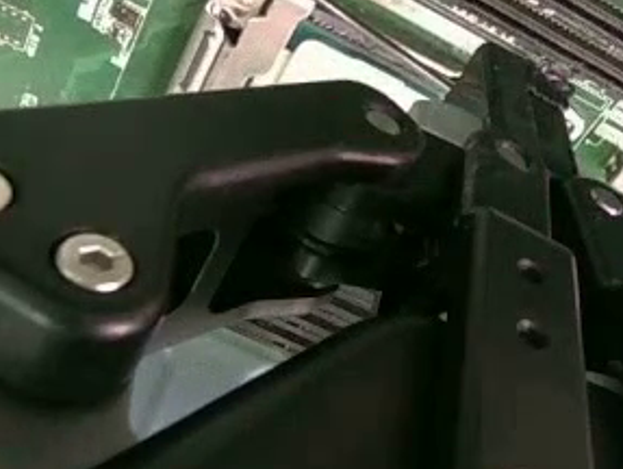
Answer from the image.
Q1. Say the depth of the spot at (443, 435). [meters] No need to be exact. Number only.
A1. 0.07

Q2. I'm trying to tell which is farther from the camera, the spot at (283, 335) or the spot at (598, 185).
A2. spot at (283, 335)

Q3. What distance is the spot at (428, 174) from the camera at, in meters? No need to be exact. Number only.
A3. 0.11

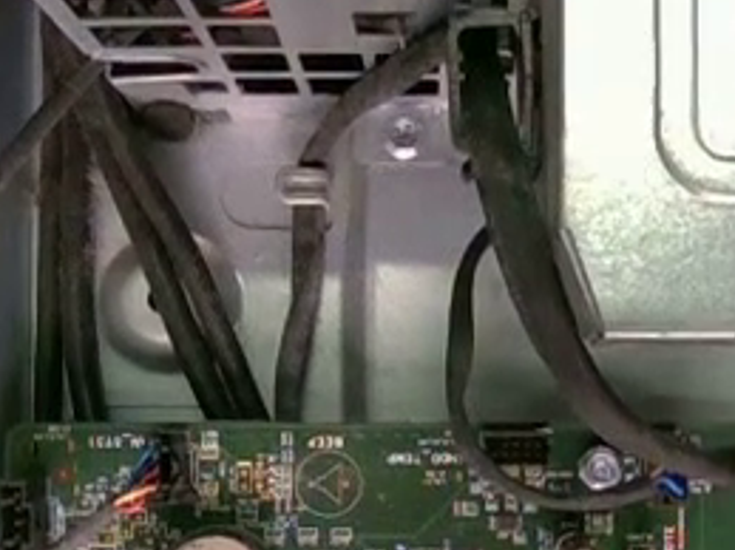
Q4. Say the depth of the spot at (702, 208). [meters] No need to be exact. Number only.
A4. 0.13

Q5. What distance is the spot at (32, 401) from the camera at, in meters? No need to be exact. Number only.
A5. 0.22

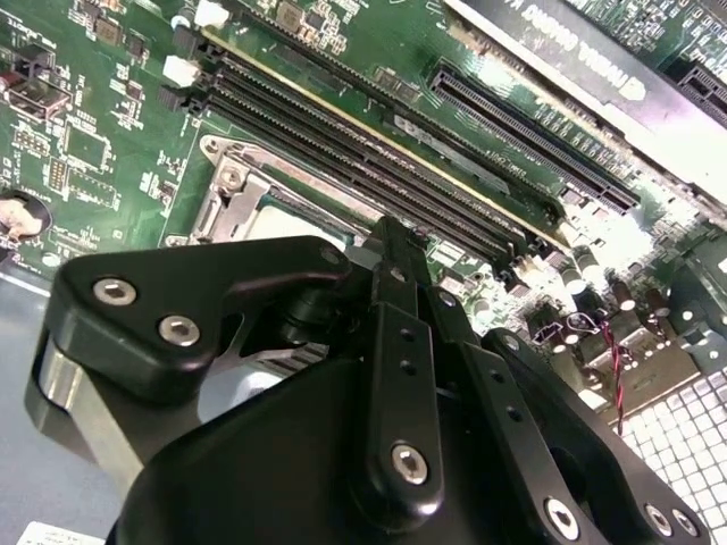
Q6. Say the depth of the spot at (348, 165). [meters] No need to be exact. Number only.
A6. 0.17

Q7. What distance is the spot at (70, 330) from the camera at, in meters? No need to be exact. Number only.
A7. 0.07

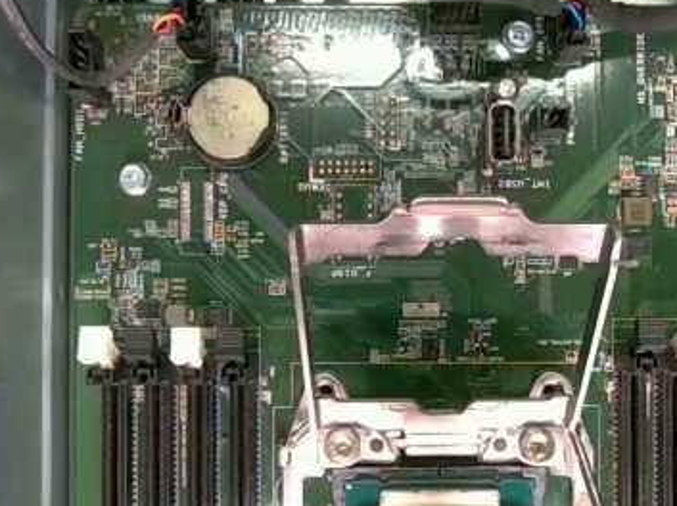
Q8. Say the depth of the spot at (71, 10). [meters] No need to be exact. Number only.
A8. 0.20

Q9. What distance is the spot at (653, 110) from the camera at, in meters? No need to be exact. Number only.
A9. 0.18

